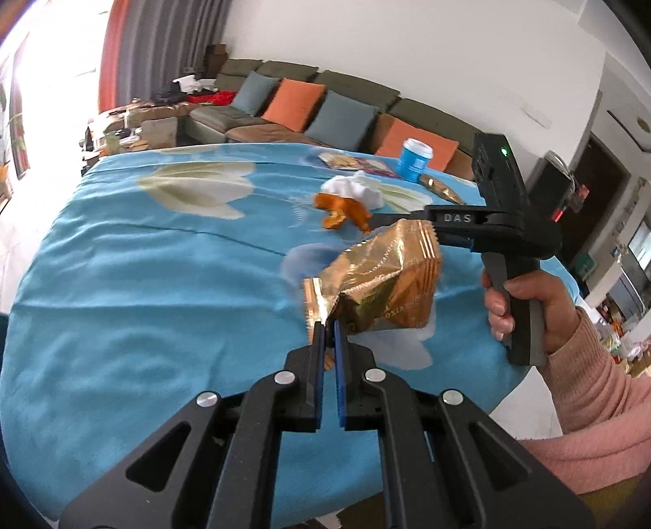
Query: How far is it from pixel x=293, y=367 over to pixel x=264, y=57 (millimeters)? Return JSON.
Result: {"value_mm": 3106}
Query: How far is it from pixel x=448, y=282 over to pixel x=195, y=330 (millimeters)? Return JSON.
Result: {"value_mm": 243}
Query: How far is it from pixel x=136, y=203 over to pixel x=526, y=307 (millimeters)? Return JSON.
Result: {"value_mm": 392}
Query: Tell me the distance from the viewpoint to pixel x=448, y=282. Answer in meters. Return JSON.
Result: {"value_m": 0.250}
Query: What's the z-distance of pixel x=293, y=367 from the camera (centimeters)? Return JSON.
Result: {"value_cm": 8.9}
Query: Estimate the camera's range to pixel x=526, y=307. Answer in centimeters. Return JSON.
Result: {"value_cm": 16.6}
